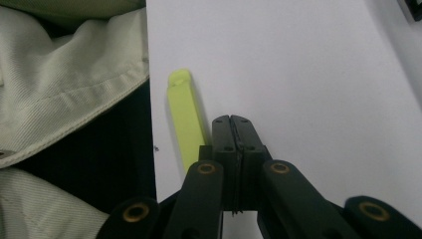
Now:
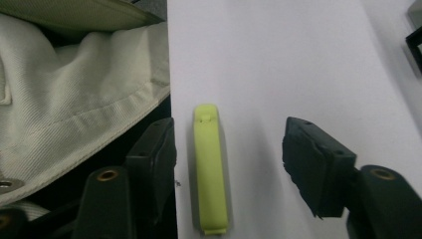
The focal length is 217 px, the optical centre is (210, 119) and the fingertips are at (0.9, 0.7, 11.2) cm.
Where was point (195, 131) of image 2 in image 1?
[169, 96]
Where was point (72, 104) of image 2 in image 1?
[60, 81]
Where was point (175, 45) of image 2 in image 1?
[153, 16]
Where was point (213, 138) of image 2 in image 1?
[187, 99]
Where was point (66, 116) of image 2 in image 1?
[54, 92]
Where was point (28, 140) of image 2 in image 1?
[18, 116]
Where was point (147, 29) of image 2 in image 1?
[140, 12]
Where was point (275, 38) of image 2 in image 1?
out of view
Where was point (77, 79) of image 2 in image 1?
[65, 59]
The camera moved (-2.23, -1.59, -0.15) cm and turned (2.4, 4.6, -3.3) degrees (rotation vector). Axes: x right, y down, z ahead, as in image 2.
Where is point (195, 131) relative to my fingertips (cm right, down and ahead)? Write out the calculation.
In image 1: (169, 96)
Lens distortion: small
Without the rotation = (169, 96) rotated by (-2.4, -4.6, 3.3) degrees = (152, 102)
Parallax in x = 152 - 195 = -43 px
Pixels from centre = 152 - 210 = -58 px
Depth = (focal length * move right - pixels from centre * move ahead) / parallax = (217 * (-2.23) - (-58) * (-0.15)) / (-43) = (-483.91 - 8.7) / (-43) = -492.61 / (-43) = 11.5 cm
Right of the camera = (x - centre x) * depth / focal length = (195 - 210) * 11.5 / 217 = -0.8 cm
Down from the camera = (y - centre y) * depth / focal length = (131 - 119) * 11.5 / 217 = 0.6 cm
Offset = (right, down, depth) - fingertips = (-0.8, 0.6, 11.5) - (0.9, 0.7, 11.2) = (-1.7, -0.1, 0.3) cm
Between the fingers? yes
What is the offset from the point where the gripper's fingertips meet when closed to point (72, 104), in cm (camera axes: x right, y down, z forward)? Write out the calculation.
In image 1: (60, 81)
Lens distortion: small
Without the rotation = (60, 81) rotated by (-2.4, -4.6, 3.3) degrees = (36, 79)
Parallax in x = 36 - 72 = -36 px
Pixels from centre = 36 - 210 = -174 px
Depth = (focal length * move right - pixels from centre * move ahead) / parallax = (217 * (-2.23) - (-174) * (-0.15)) / (-36) = (-483.91 - 26.1) / (-36) = -510.01 / (-36) = 14.2 cm
Right of the camera = (x - centre x) * depth / focal length = (72 - 210) * 14.2 / 217 = -9.0 cm
Down from the camera = (y - centre y) * depth / focal length = (104 - 119) * 14.2 / 217 = -1.0 cm
Offset = (right, down, depth) - fingertips = (-9.0, -1.0, 14.2) - (0.9, 0.7, 11.2) = (-9.9, -1.7, 3.0) cm
Between the fingers? no
